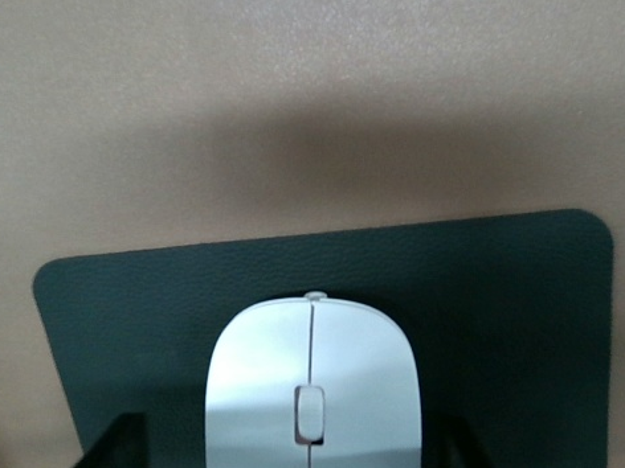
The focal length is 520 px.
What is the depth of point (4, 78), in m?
0.14
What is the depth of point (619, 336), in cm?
14.0
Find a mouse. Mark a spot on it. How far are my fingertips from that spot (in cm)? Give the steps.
Where the fingertips would meet: at (293, 429), depth ≈ 16.4 cm
Mouse: at (314, 409), depth ≈ 13.6 cm
Forward = object depth − fingertip depth = 13.6 − 16.4 = -2.8 cm
Right of the fingertips ≈ 0.7 cm
Down from the fingertips ≈ -1.6 cm
Total distance = √(forward² + right² + down²) = √((-2.8)² + 0.7² + (-1.6)²) = 3.3 cm
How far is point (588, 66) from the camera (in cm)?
12.2
